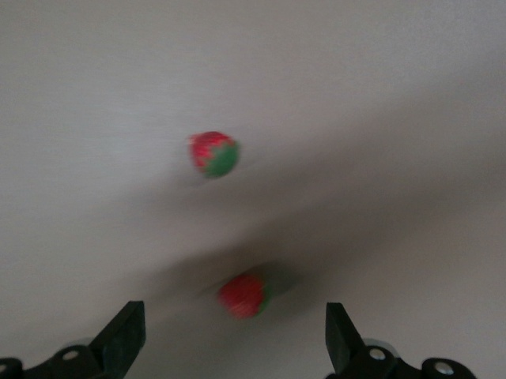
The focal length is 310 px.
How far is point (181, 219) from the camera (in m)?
0.23
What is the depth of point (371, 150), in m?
0.25
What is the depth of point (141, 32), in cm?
20.8
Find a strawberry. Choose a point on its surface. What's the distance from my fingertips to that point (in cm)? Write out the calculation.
Where the fingertips would meet: at (236, 308), depth ≈ 16.4 cm
Strawberry: at (213, 150), depth ≈ 20.0 cm
Ahead = object depth - fingertip depth = 20.0 - 16.4 = 3.6 cm
Right of the fingertips ≈ -1.7 cm
Down from the fingertips ≈ -9.0 cm
Distance = sqrt(ahead^2 + right^2 + down^2) = sqrt(3.6^2 + (-1.7)^2 + (-9.0)^2) = 9.8 cm
